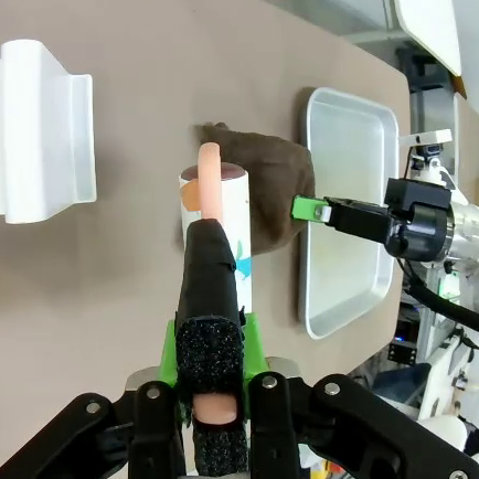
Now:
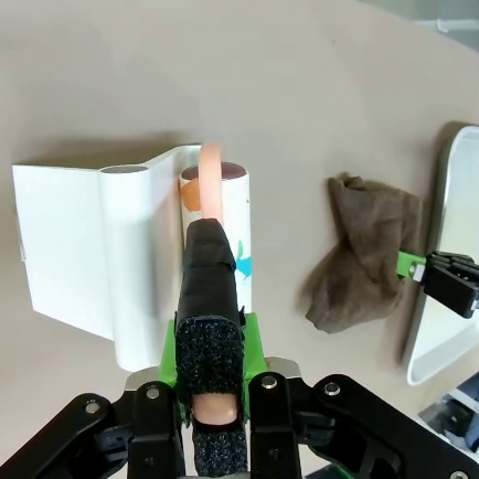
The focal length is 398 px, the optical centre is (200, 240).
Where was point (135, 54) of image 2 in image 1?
[32, 6]
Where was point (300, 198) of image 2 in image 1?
[171, 134]
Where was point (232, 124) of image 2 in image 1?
[108, 65]
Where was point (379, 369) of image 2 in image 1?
[279, 326]
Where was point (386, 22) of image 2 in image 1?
[239, 0]
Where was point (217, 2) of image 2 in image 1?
out of view
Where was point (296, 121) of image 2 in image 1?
[162, 69]
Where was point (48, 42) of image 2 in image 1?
out of view
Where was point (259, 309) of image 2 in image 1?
[145, 238]
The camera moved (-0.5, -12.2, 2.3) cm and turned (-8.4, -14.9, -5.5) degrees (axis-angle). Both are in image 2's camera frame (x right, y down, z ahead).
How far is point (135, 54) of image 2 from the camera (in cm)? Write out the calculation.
Match in image 1: (32, 6)
Lens distortion: too large to triangulate
Estimated depth: about 24.5 cm
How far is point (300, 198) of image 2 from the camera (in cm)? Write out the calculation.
Match in image 1: (171, 134)
Lens distortion: small
With the camera's turn undone = (171, 134) rotated by (8.4, 14.9, 5.5) degrees = (291, 68)
Disparity in y = 68 - 198 = -130 px
Pixels from centre = 68 - 240 = -172 px
Depth = (focal length * move down - pixels from centre * move ahead) / disparity = (398 * (-12.2) - (-172) * 2.3) / (-130) = (-4855.6 - (-395.6)) / (-130) = -4460 / (-130) = 34.3 cm
